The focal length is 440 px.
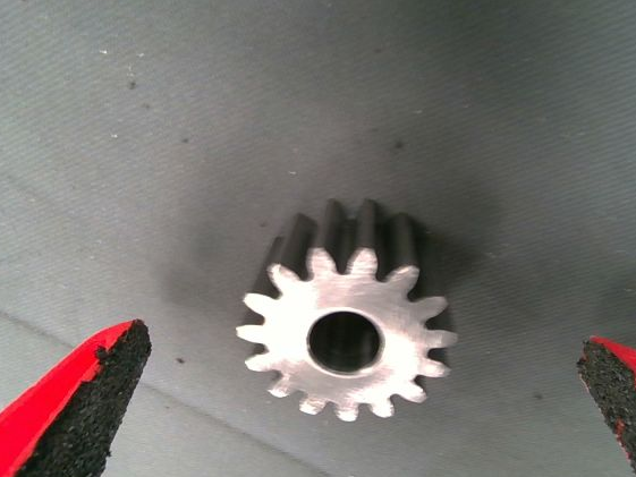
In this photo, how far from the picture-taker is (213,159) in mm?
95

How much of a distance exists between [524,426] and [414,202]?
0.243 feet

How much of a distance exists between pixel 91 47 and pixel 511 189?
90 mm

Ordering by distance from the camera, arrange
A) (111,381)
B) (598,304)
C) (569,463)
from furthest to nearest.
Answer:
(569,463)
(598,304)
(111,381)

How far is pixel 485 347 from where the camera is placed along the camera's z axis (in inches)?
4.31

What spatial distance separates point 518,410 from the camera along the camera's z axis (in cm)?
11.7

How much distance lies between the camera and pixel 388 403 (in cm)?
8.9

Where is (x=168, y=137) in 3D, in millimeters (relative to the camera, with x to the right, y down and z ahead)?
(-32, -21, 94)

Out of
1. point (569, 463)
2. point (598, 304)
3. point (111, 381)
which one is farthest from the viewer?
point (569, 463)

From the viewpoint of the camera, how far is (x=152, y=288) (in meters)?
0.112

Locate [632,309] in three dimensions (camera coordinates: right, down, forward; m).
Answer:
(0.073, 0.017, 0.100)

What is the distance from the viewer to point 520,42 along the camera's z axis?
0.079 metres

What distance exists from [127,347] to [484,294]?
78 mm

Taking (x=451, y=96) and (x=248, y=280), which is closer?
(x=451, y=96)

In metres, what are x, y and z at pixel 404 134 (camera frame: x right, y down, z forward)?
(0.017, -0.021, 0.088)

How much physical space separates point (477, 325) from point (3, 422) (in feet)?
0.311

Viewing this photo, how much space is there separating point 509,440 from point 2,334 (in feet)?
0.483

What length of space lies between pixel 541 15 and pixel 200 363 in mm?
113

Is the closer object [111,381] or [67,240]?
[111,381]

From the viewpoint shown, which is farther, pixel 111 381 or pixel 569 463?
pixel 569 463

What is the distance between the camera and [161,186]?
9.9cm

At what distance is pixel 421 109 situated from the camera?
86 mm

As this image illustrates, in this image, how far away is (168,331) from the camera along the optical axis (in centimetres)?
11.8
